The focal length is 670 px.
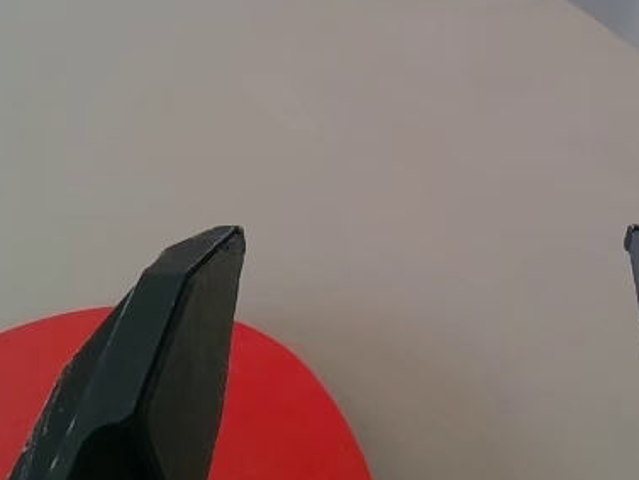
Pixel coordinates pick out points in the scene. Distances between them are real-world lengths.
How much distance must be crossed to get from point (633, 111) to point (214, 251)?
32.9 cm

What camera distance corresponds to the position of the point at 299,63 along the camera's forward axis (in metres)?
0.417

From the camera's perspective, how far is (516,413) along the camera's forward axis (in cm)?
21.1

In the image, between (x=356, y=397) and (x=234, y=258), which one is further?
(x=356, y=397)

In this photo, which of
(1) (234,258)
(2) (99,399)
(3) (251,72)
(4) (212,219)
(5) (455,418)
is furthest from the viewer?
(3) (251,72)

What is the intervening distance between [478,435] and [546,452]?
2.1cm

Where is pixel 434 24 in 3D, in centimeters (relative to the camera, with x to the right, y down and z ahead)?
(8.4, -15.6, 47.1)

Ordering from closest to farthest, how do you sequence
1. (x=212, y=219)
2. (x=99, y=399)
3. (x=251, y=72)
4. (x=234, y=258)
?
1. (x=99, y=399)
2. (x=234, y=258)
3. (x=212, y=219)
4. (x=251, y=72)

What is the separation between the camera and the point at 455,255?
0.272m

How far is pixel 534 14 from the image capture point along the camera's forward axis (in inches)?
19.16

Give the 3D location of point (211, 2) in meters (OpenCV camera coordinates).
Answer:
(-0.080, -0.178, 0.501)

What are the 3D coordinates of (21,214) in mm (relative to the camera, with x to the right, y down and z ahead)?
(-127, -11, 297)

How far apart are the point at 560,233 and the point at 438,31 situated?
23.0 centimetres

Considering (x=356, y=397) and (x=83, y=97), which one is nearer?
(x=356, y=397)

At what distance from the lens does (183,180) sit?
316 mm

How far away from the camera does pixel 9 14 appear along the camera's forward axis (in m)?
0.477

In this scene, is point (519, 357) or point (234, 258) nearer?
point (234, 258)

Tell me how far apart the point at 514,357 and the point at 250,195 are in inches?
5.50

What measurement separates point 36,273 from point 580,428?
206mm

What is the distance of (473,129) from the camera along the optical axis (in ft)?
1.155

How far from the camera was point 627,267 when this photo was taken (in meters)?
0.263

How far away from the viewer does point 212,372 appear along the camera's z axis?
10.8 cm

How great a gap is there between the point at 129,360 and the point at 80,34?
1.357ft
